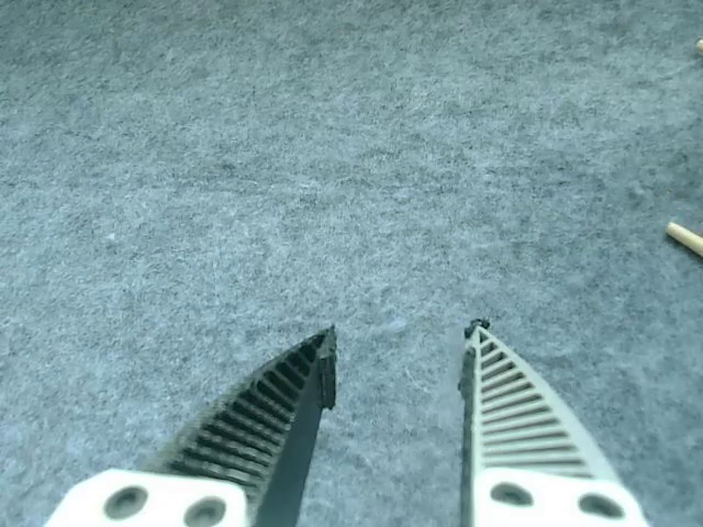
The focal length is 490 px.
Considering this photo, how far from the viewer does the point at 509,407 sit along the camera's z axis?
0.090 meters

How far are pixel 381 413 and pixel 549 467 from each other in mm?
89

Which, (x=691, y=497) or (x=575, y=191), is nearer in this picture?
(x=691, y=497)

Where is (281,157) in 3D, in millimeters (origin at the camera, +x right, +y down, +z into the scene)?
(-30, -46, 216)

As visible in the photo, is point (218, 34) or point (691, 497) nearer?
point (691, 497)

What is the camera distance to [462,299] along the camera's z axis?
6.74 inches

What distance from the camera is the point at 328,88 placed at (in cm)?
22.8

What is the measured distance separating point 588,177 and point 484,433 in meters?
0.129

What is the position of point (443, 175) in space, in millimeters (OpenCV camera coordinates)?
(36, -34, 194)

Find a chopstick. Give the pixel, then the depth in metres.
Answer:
(685, 236), 0.161 metres

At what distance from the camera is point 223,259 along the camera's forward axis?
0.200 m

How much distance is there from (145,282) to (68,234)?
0.051m

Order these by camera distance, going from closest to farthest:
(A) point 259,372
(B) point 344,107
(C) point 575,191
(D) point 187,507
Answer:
(D) point 187,507, (A) point 259,372, (C) point 575,191, (B) point 344,107

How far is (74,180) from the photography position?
238mm

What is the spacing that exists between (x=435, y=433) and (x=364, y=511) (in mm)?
32

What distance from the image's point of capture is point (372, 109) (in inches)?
8.53

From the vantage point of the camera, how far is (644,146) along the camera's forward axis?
181 millimetres

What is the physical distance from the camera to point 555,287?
0.546 ft
